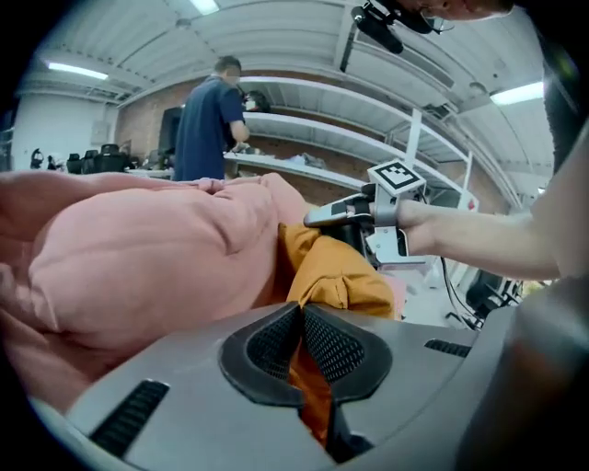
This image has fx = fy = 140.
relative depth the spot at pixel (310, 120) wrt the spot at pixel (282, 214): 118 centimetres
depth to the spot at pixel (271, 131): 142 centimetres
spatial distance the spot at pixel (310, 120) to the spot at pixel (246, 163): 104 centimetres
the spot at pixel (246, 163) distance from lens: 169 centimetres
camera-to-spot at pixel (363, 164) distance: 169 centimetres
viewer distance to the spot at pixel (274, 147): 169 centimetres
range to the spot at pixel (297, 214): 38 centimetres
